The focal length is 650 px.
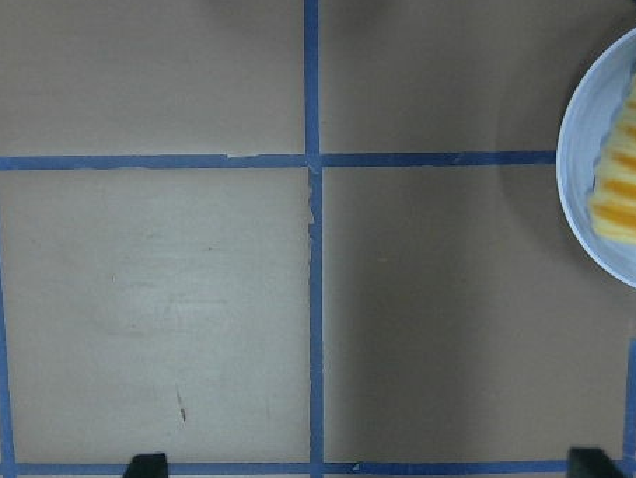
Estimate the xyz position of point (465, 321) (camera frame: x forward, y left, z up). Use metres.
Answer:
(0.488, -0.110, -0.062)

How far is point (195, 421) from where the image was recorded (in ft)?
1.638

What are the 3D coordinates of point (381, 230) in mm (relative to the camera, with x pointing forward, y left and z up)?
(476, -47, 6)

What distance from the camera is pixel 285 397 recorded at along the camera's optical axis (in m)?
0.496

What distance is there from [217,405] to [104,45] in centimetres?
27.7

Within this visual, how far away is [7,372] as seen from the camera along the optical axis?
1.618 ft

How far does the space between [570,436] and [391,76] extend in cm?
30.6

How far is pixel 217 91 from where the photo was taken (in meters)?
0.460

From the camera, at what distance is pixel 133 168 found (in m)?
0.469

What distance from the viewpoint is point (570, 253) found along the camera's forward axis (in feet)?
1.585

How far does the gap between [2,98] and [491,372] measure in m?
0.411

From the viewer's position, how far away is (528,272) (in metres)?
0.484

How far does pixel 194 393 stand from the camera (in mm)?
496

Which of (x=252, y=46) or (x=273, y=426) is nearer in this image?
(x=252, y=46)

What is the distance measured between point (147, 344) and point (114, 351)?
26mm

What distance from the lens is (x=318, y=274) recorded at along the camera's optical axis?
1.579 feet

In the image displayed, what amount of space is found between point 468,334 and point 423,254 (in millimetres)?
70

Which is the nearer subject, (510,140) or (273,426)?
(510,140)

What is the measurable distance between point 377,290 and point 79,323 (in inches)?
8.85

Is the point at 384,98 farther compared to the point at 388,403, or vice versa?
the point at 388,403

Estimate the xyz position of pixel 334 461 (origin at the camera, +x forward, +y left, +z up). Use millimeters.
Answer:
(505, -12, -172)
